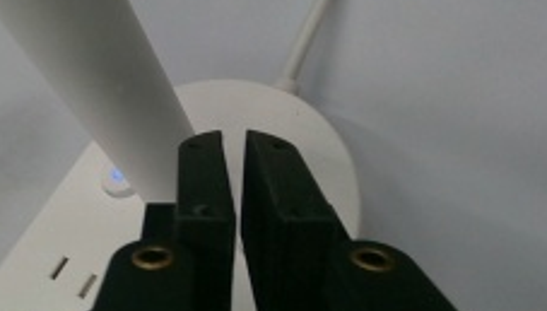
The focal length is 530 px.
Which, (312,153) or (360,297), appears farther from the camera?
(312,153)

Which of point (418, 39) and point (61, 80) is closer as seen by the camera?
point (61, 80)

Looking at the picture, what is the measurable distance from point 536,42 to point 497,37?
1.2 centimetres

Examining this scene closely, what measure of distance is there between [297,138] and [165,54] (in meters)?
0.097

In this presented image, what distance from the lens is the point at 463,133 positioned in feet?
0.637

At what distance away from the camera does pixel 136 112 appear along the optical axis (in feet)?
0.345

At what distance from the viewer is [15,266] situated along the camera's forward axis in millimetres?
158

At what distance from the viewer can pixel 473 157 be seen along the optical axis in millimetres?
189

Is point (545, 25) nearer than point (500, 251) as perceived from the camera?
No

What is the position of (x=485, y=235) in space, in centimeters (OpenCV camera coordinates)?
(6.4, 2.4, 17.6)

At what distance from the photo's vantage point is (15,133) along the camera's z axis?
0.743ft

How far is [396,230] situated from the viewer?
180 millimetres

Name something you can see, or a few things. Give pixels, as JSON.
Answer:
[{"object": "small blue light", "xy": [114, 174]}]

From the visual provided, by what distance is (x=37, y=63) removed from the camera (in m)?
0.092

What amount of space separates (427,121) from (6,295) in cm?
15.5

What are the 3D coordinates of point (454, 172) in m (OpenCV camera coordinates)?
(0.059, 0.005, 0.188)

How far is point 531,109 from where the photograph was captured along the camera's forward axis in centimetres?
19.5

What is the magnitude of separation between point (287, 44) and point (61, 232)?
0.401 feet
